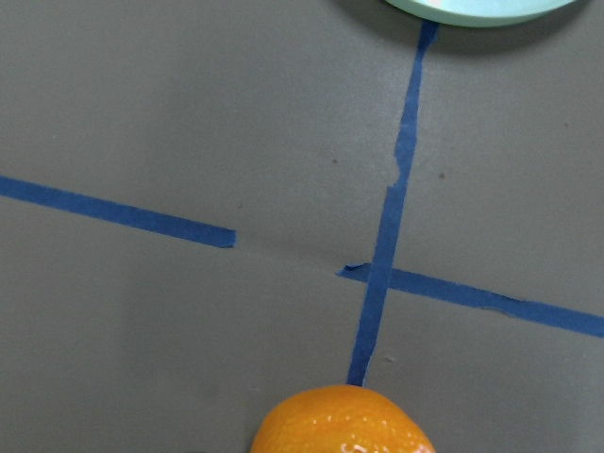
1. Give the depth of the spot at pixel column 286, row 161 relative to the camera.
approx. 218 mm
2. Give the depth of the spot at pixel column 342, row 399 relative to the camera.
approx. 166 mm
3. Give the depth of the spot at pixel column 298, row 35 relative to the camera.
approx. 233 mm
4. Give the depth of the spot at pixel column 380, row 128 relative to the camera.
approx. 223 mm
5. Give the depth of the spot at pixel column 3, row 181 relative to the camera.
approx. 212 mm
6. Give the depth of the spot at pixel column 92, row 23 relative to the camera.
approx. 232 mm
